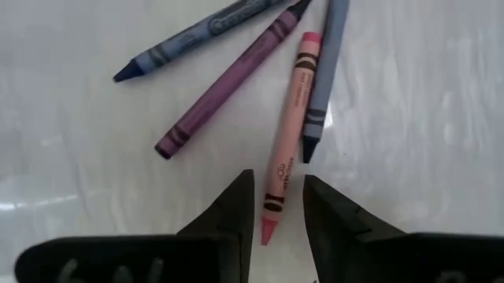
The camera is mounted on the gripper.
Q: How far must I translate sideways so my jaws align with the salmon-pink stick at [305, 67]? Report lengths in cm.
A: right: 1.0 centimetres
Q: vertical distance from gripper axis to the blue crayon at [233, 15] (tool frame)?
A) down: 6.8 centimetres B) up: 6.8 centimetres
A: B
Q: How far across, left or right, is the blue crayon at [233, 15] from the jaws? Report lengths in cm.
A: left: 1.9 centimetres
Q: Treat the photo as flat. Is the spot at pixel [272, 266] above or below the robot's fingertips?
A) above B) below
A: B
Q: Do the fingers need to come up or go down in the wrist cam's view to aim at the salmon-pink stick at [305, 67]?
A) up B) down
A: A
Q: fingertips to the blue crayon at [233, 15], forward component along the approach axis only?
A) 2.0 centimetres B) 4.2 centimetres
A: A
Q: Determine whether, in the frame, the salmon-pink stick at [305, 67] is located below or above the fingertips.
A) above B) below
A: A
